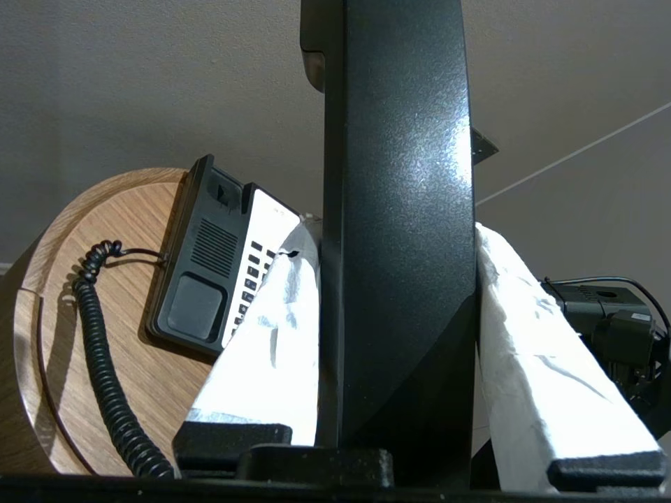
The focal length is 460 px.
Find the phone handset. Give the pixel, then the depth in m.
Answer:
(399, 244), 0.099 m

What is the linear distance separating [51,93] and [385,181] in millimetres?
509

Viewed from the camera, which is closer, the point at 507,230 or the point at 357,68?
the point at 357,68

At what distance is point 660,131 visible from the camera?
2.900 ft

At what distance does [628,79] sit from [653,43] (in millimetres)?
80

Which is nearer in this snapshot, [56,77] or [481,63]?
[56,77]

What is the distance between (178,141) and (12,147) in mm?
182

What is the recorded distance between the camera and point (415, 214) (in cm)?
10.1

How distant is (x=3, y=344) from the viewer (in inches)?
13.90

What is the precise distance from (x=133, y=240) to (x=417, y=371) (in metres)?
0.426

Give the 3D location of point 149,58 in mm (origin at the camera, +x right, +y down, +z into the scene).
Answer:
(-190, -199, 475)

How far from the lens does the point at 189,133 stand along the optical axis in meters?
0.596

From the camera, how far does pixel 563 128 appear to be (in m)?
0.865

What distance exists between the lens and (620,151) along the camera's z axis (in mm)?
927

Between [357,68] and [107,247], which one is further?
[107,247]

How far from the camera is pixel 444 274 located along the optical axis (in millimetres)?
99

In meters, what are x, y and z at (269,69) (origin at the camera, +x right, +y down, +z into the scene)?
(-0.075, -0.212, 0.534)

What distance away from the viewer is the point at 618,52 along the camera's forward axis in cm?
68.6
